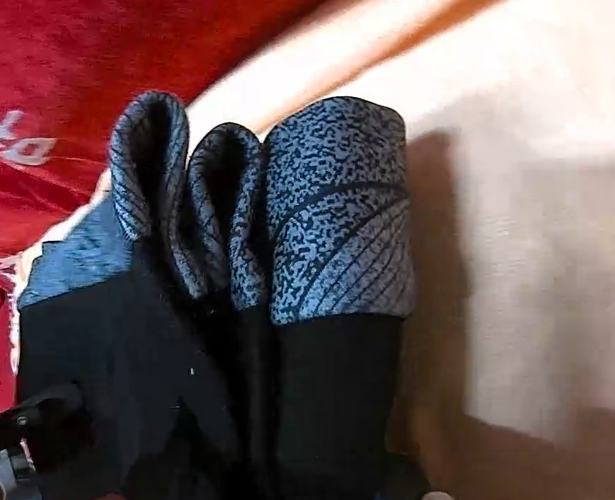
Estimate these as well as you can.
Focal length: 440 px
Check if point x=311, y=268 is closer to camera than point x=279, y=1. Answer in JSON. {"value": true}
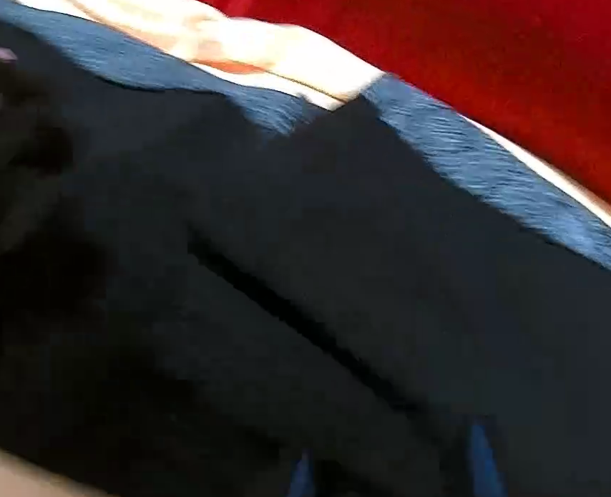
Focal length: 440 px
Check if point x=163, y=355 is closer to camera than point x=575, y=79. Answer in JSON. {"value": true}
